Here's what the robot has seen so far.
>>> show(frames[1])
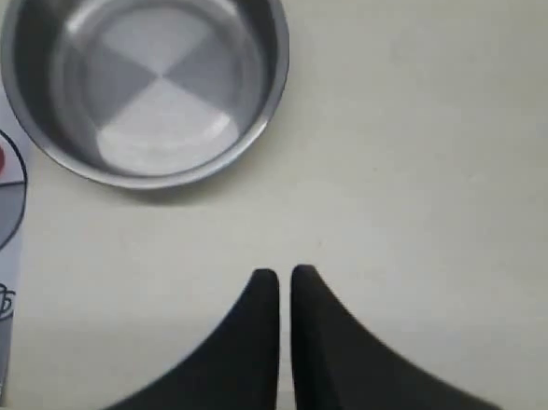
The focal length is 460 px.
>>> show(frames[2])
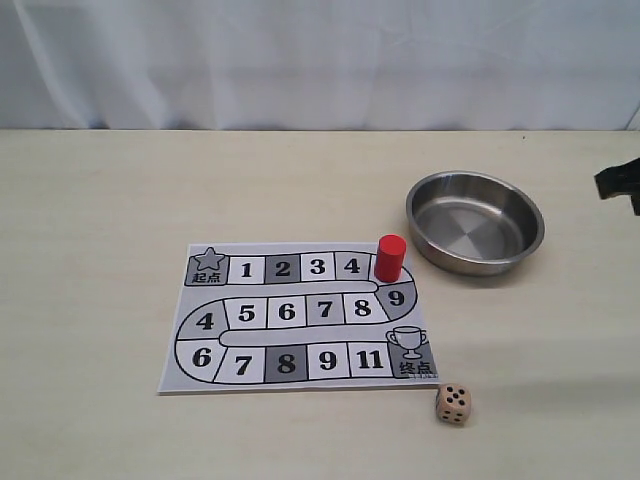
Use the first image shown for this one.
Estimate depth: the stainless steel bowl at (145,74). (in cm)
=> 33.3 centimetres
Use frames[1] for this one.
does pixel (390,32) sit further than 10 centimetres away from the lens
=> yes
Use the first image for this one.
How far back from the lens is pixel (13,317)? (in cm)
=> 30.6 centimetres
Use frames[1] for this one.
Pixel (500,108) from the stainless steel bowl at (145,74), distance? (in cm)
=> 26.3 centimetres
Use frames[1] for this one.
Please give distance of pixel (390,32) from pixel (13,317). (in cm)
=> 33.4 centimetres
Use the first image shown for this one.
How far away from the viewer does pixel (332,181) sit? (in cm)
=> 33.1 centimetres
